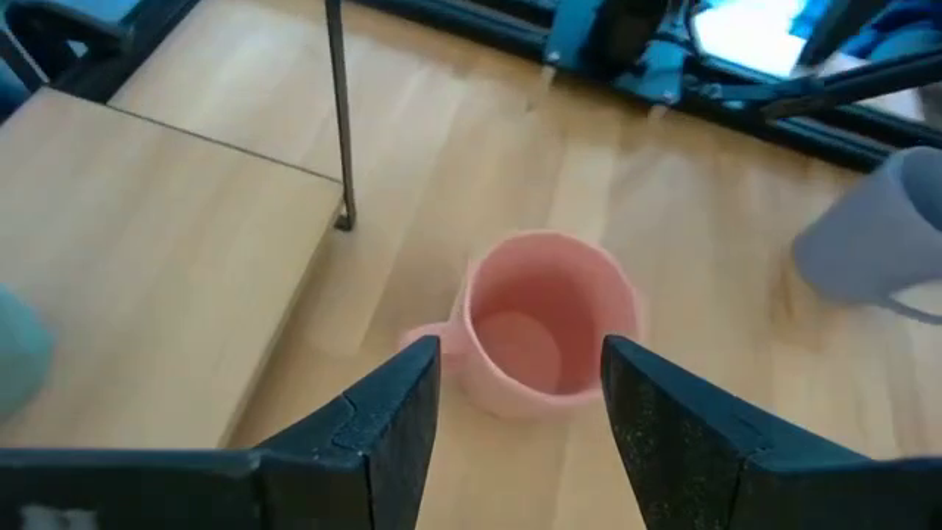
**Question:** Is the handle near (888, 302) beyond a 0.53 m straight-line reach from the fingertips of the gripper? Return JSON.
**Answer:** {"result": false}

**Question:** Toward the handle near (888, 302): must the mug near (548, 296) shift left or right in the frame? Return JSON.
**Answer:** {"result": "right"}

